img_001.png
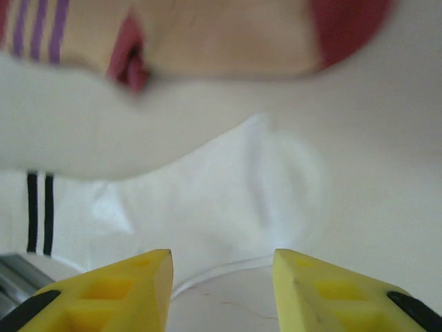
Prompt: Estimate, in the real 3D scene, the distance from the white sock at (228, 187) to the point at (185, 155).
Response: Straight line: 3.9 cm.

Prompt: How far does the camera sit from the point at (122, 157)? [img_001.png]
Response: Maybe 21.0 cm.

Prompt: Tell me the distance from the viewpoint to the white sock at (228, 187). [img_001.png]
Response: The depth is 18.4 cm.

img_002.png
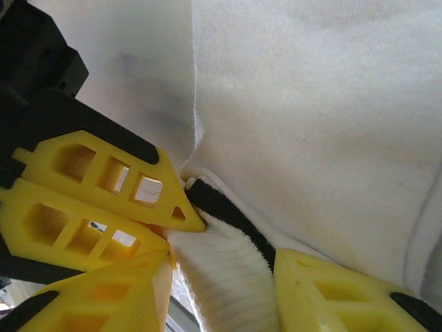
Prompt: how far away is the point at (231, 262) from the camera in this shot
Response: I'd say 9.2 cm.

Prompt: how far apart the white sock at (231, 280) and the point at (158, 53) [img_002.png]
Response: approx 9.6 cm

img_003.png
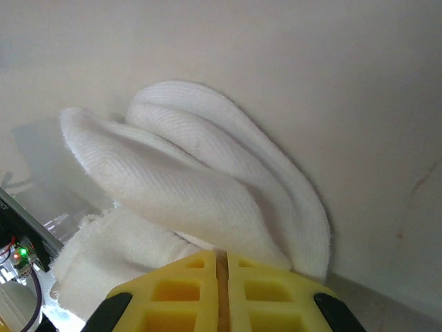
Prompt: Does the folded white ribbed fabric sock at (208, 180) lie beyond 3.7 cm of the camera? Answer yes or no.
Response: Yes

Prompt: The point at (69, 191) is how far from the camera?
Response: Estimated at 18.0 cm.

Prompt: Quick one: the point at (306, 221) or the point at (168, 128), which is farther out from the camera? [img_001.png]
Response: I think the point at (168, 128).

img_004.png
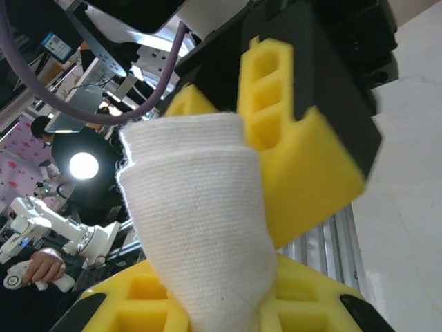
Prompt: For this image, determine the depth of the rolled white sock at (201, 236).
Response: 5.5 cm, roughly.

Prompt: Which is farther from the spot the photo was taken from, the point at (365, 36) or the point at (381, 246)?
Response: Looks like the point at (381, 246).

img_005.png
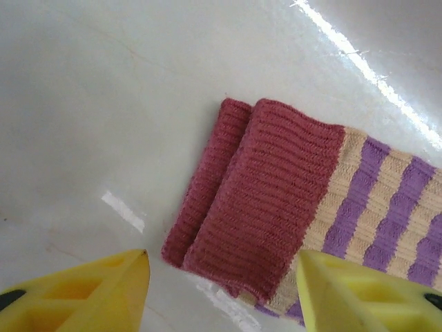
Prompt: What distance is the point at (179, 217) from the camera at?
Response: 11.4 cm.

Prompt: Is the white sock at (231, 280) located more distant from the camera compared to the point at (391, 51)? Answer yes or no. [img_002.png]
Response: Yes

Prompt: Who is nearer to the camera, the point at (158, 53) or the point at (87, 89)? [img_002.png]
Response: Pretty sure it's the point at (158, 53).

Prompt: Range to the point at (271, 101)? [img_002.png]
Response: The depth is 8.7 cm.

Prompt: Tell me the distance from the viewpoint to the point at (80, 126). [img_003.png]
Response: Around 8.1 cm.

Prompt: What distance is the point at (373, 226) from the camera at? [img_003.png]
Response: 6.1 cm, roughly.

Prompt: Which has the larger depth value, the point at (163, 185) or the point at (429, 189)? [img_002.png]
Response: That would be the point at (163, 185).

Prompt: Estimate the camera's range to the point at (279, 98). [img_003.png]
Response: Approximately 6.1 cm.

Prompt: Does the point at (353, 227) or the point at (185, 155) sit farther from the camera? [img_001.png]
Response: The point at (185, 155) lies farther out.

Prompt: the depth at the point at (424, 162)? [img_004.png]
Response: That's 33.7 cm.

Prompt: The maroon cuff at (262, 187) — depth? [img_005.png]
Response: About 10.7 cm.

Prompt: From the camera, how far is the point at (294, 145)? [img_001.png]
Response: The depth is 16.8 cm.

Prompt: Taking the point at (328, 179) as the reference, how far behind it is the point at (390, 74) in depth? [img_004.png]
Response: Just about 3.1 cm.

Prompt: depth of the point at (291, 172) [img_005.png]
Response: About 10.8 cm from the camera.

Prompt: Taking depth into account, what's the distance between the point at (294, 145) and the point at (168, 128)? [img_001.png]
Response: I'd say 8.8 cm.

